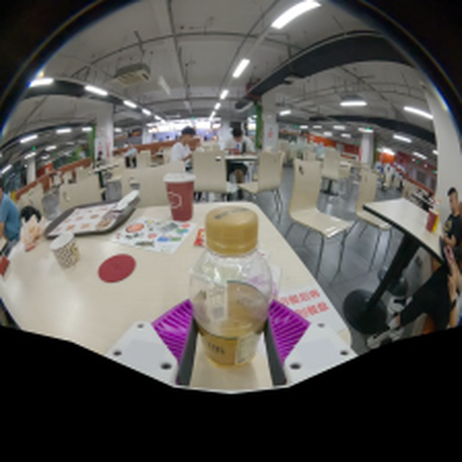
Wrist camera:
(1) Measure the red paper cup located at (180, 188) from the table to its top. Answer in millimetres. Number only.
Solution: 124
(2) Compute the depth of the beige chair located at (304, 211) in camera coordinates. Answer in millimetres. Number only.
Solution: 1394
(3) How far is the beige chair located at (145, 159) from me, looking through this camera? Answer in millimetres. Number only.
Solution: 3350
